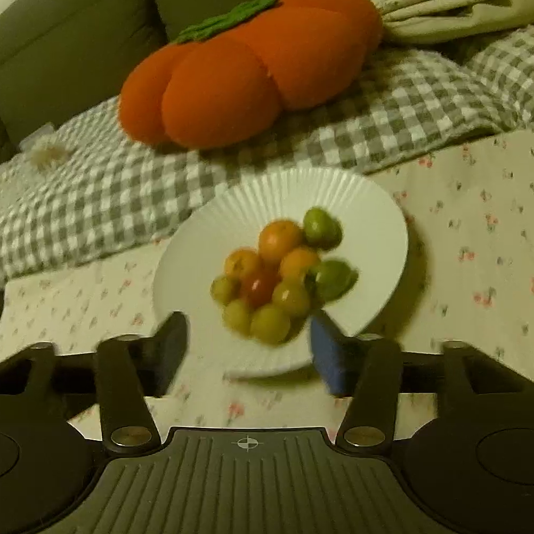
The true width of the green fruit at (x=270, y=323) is 1.0 inches.
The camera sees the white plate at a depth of 14.9 inches.
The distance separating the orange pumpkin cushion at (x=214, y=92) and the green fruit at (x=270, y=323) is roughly 9.3 inches.
